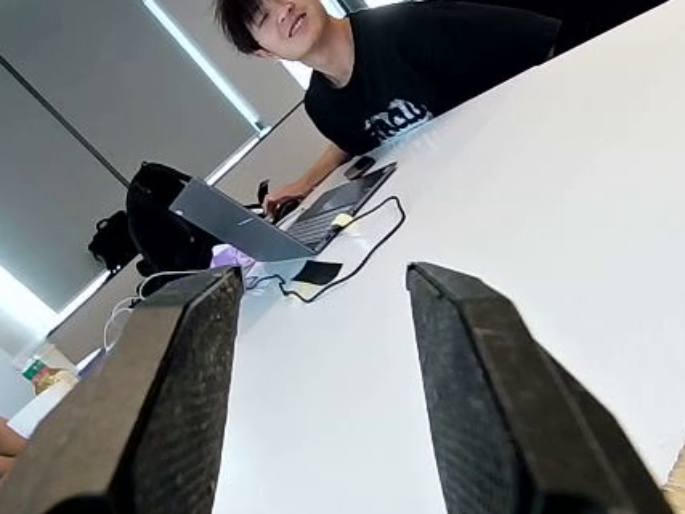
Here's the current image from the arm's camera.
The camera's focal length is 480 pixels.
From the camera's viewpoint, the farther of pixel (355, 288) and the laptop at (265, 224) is the laptop at (265, 224).
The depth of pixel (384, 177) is 35.2 in.
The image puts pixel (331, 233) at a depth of 33.1 in.
